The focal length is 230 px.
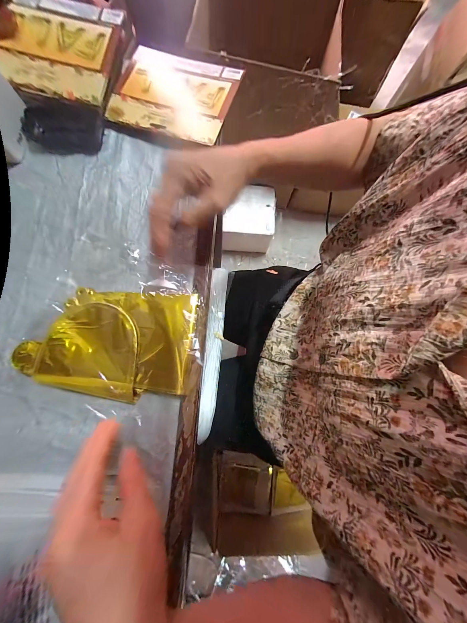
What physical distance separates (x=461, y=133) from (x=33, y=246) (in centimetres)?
51.1

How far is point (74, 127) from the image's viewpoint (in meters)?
0.368

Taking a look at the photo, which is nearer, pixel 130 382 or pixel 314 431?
pixel 314 431

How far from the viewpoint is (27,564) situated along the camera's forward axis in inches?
9.57

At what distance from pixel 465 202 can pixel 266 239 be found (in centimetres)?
87.5

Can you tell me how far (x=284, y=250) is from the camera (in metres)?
1.149

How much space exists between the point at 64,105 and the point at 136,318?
349 mm

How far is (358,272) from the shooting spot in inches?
9.90

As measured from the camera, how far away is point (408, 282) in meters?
0.200

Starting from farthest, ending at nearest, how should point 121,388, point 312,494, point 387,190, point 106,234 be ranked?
point 106,234 → point 121,388 → point 387,190 → point 312,494

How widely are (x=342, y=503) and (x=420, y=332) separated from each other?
0.170m

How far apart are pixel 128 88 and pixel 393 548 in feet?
2.136

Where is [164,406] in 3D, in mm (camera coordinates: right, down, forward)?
(-88, 123, 294)

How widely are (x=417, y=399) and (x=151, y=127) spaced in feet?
1.597

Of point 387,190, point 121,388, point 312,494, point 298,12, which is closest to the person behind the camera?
point 312,494

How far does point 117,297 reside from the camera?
1.051ft

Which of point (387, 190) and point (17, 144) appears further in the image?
point (17, 144)

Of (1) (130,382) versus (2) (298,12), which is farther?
(2) (298,12)

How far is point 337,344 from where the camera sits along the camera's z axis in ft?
0.787

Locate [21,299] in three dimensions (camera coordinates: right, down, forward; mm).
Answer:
(-295, -16, 322)

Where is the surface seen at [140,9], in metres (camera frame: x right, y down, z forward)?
(-0.363, -1.178, 0.918)

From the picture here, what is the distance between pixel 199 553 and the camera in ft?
2.809

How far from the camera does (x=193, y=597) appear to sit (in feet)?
2.495
